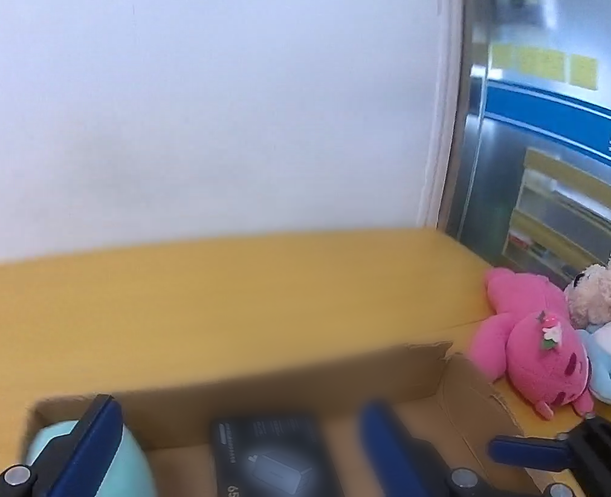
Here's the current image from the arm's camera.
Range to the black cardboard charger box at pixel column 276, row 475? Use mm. Roughly 247 millimetres from the viewpoint.
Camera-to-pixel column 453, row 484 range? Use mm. The camera is 71 millimetres from pixel column 453, row 484.
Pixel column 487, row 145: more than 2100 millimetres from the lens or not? no
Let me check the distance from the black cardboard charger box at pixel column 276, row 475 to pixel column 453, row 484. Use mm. They're about 220 millimetres apart.
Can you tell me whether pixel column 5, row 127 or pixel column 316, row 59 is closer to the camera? Pixel column 5, row 127 sits closer.
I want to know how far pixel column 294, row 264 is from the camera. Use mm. The camera is 686 millimetres from pixel column 294, row 264.
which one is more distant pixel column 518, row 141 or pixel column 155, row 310 Pixel column 518, row 141 is the more distant one.
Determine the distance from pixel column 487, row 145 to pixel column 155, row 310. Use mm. Roughly 881 millimetres.
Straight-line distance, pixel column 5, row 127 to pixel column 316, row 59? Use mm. The distance is about 618 millimetres.
